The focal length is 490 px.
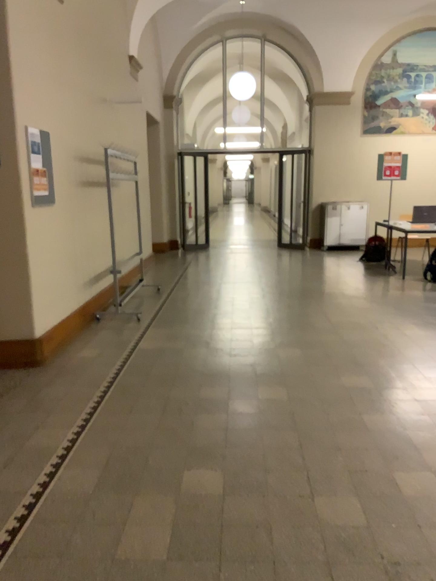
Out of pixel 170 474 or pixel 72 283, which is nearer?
pixel 170 474

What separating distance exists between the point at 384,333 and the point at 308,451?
2217 millimetres

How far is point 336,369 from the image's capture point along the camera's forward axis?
3.63 m

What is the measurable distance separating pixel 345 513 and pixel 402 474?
439 mm

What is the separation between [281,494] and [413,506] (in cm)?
56

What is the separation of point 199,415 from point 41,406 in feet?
3.38

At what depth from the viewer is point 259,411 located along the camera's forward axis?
2.99m

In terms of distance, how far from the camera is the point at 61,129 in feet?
14.0

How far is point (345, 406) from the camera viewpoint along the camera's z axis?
3.04 meters

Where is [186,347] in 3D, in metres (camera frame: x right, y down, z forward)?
(-0.26, 0.54, 4.18)

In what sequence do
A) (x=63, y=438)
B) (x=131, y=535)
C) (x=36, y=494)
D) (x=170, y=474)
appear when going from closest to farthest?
(x=131, y=535), (x=36, y=494), (x=170, y=474), (x=63, y=438)

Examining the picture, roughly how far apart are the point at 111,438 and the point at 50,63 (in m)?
3.10

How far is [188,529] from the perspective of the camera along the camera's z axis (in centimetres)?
197

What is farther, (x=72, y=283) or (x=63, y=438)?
(x=72, y=283)

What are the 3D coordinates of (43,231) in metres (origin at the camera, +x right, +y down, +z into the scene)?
(-1.40, -0.43, 3.93)

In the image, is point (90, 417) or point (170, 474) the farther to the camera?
point (90, 417)

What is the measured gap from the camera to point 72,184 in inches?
179

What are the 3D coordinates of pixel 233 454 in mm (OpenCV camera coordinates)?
(87, 878, 2514)

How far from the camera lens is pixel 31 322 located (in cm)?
376

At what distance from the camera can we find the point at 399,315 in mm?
4969

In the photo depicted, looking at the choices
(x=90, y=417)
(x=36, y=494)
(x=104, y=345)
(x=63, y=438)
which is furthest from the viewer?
(x=104, y=345)

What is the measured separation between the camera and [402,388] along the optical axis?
328 cm

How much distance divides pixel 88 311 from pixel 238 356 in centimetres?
178
